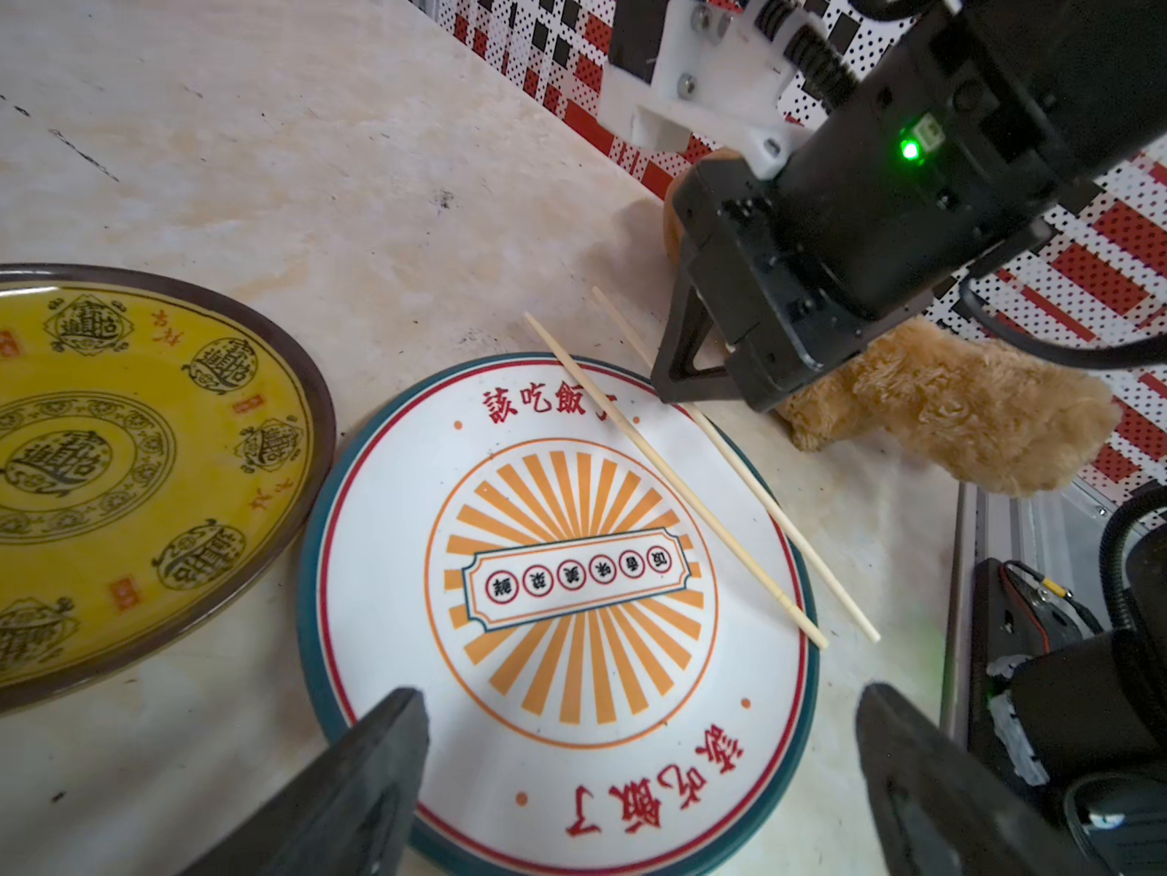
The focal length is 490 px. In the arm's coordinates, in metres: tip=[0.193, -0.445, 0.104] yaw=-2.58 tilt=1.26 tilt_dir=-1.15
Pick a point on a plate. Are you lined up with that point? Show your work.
Plate: pixel (133, 417)
Where the gripper would land if it went straight down: (539, 793)
Gap right in the picture ≈ -0.159 m
Gap up in the picture ≈ 0.095 m
Picture right, in the arm's axes = (cos(yaw), sin(yaw)) = (cos(-2.58), sin(-2.58)) = (-0.846, -0.533)
Picture up, in the arm's axes = (-sin(yaw), cos(yaw)) = (0.533, -0.846)
Move = gap right × picture right + gap up × picture up = -0.159 × (-0.846, -0.533) + 0.095 × (0.533, -0.846) = (0.185, 0.004) m
Target = tip + move = (0.193, -0.445) + (0.185, 0.004) = (0.378, -0.441) m
Length of the move = √(0.185² + 0.004²) = 0.185 m
Lined up (within 0.02 m)? 0.185 ≥ 0.02, so no
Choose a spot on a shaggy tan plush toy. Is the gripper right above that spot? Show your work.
Shaggy tan plush toy: pixel (1008, 417)
Where the gripper would land if it went straight down: (539, 793)
Gap right in the picture ≈ 0.180 m
Gap up in the picture ≈ 0.132 m
Picture right, in the arm's axes = (cos(yaw), sin(yaw)) = (cos(-2.58), sin(-2.58)) = (-0.846, -0.533)
Picture up, in the arm's axes = (-sin(yaw), cos(yaw)) = (0.533, -0.846)
Move = gap right × picture right + gap up × picture up = 0.180 × (-0.846, -0.533) + 0.132 × (0.533, -0.846) = (-0.082, -0.208) m
Target = tip + move = (0.193, -0.445) + (-0.082, -0.208) = (0.111, -0.653) m
Length of the move = √((-0.082)² + (-0.208)²) = 0.224 m
Lined up (within 0.02 m)? 0.224 ≥ 0.02, so no
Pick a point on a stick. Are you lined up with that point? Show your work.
Stick: pixel (580, 375)
Where the gripper would land if it went straight down: (539, 793)
Gap right in the picture ≈ -0.004 m
Gap up in the picture ≈ 0.164 m
Picture right, in the arm's axes = (cos(yaw), sin(yaw)) = (cos(-2.58), sin(-2.58)) = (-0.846, -0.533)
Picture up, in the arm's axes = (-sin(yaw), cos(yaw)) = (0.533, -0.846)
Move = gap right × picture right + gap up × picture up = -0.004 × (-0.846, -0.533) + 0.164 × (0.533, -0.846) = (0.091, -0.137) m
Target = tip + move = (0.193, -0.445) + (0.091, -0.137) = (0.284, -0.582) m
Length of the move = √(0.091² + (-0.137)²) = 0.164 m
Lined up (within 0.02 m)? 0.164 ≥ 0.02, so no
